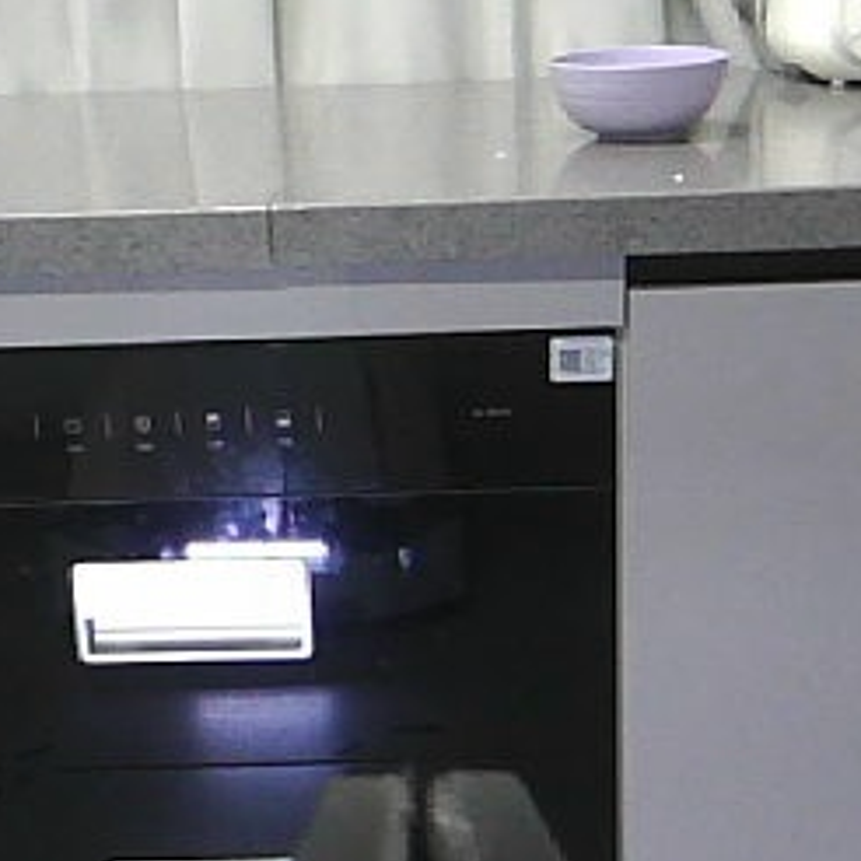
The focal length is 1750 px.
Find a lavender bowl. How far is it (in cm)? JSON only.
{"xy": [617, 89], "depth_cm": 125.1}
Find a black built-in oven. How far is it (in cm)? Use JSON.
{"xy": [113, 596], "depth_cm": 121.7}
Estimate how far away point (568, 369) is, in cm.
115.5
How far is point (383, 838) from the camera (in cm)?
10.6
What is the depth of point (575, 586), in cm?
120.8
